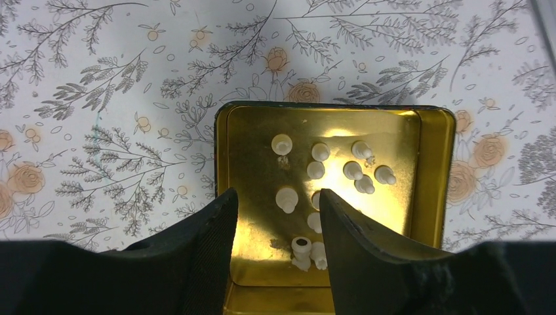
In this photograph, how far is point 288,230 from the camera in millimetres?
261

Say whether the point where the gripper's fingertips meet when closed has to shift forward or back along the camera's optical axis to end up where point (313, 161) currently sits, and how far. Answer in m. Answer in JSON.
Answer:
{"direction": "forward", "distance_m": 0.101}

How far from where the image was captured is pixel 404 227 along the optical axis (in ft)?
0.86

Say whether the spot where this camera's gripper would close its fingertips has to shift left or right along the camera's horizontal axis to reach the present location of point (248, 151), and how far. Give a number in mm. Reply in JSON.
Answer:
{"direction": "left", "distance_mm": 27}

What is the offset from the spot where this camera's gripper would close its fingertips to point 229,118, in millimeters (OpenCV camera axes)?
(-43, -55, 94)

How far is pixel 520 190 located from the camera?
262mm

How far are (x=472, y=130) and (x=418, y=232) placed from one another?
0.340 feet

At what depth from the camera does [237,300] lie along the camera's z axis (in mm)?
243

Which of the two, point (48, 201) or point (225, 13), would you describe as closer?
point (225, 13)

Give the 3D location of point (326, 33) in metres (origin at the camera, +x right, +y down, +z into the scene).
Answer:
(0.038, -0.108, 0.239)

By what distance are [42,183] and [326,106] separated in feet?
0.86

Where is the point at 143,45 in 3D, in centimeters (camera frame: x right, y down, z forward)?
(-11.6, -9.8, 23.8)

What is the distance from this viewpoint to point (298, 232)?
0.26m

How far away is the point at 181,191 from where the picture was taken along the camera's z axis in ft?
0.85

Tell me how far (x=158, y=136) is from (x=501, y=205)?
1.056ft

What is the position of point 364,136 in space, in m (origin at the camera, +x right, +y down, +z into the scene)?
(0.073, -0.021, 0.248)

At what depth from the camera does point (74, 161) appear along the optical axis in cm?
25.3

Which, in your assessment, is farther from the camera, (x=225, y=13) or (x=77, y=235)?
(x=77, y=235)

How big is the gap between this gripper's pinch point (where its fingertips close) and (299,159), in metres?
0.10

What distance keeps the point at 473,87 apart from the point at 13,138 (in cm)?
40.8

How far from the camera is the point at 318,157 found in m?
0.24

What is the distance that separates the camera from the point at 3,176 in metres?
0.25

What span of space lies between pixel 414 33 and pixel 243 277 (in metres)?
0.27

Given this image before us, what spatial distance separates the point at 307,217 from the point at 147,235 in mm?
150
